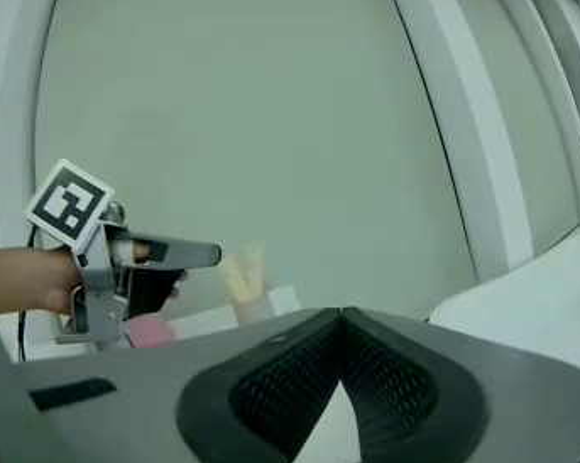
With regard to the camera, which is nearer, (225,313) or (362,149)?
(225,313)

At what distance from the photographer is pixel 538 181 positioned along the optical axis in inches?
38.95

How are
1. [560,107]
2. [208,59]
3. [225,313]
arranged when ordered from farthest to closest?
1. [560,107]
2. [208,59]
3. [225,313]

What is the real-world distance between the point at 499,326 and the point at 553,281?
424 mm

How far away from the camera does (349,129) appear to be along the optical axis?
0.880 m

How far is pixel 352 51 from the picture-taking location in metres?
0.871

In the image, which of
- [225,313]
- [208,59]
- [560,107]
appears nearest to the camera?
[225,313]

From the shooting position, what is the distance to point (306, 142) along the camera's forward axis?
857 mm

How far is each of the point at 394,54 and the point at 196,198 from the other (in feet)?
3.344

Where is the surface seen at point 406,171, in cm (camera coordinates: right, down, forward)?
(46.2, -23.2, 92.4)

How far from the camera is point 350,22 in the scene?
0.863 meters

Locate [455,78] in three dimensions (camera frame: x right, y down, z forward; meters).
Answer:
(0.652, -0.606, 0.761)

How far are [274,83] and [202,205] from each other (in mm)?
492

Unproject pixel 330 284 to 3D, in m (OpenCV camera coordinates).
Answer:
(0.136, 0.187, 0.887)

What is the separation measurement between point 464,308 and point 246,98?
100.6 cm

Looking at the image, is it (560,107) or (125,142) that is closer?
(125,142)

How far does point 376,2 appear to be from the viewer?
87.8 centimetres

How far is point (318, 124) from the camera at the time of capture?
862 mm

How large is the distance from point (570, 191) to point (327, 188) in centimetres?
170.0

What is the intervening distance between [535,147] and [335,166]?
125.3 centimetres

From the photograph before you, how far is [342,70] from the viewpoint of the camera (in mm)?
868

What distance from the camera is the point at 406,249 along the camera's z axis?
931 mm

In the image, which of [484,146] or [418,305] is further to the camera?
[418,305]
